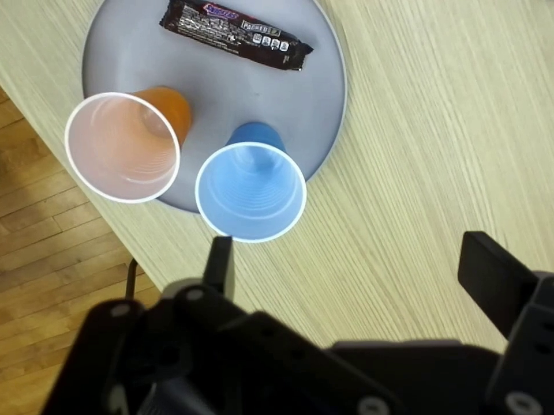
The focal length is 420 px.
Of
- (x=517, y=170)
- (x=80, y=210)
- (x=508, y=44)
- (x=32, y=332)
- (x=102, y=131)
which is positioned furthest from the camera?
(x=32, y=332)

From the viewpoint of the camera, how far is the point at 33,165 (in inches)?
54.37

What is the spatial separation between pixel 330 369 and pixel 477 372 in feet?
0.11

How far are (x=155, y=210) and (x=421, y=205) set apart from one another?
0.30 meters

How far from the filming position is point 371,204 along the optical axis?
478mm

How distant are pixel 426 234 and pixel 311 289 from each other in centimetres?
14.9

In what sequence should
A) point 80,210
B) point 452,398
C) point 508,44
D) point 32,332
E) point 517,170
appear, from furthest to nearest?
point 32,332
point 80,210
point 517,170
point 508,44
point 452,398

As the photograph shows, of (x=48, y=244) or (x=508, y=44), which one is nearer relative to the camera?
(x=508, y=44)

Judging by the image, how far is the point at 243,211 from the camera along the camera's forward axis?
405mm

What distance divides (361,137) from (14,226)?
4.760 ft

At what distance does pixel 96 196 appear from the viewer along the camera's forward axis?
486mm

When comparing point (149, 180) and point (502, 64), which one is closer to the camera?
point (149, 180)

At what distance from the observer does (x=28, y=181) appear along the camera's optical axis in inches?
55.29

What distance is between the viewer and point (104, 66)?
421 millimetres

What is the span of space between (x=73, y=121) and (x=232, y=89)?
0.16 meters

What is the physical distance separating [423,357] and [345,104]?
1.174 ft

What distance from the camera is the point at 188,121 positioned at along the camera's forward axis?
1.386 ft

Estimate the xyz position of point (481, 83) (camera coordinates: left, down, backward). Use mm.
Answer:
(-203, -124, -425)

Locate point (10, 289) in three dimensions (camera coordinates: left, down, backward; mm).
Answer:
(1013, 313, -1587)

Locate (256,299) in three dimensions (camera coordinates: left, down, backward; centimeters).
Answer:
(2.6, 11.5, -52.9)

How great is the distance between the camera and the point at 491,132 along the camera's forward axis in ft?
1.46

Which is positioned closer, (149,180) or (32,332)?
(149,180)

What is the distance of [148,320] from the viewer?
0.368 ft
